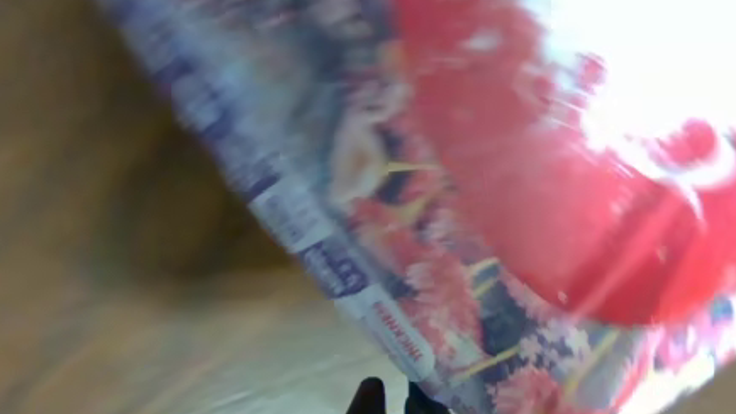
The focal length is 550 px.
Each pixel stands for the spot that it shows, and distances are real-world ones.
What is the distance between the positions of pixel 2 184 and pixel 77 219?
17 mm

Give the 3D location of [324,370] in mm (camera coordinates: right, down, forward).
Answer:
(-10, 39, 130)

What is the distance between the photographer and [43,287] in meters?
0.122

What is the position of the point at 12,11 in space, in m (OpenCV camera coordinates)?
(-0.074, -0.041, 0.117)

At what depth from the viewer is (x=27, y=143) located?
0.392ft

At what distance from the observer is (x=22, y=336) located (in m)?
0.123

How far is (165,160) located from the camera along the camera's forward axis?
0.402 ft

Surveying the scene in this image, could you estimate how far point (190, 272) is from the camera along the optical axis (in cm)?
12.5

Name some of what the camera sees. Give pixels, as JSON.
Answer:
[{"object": "packet", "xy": [526, 175]}]

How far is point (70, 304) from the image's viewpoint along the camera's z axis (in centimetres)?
12.3

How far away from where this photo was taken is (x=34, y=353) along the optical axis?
0.123 metres

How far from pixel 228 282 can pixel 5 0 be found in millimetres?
75

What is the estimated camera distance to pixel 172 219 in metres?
0.124

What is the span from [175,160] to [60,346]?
0.162ft
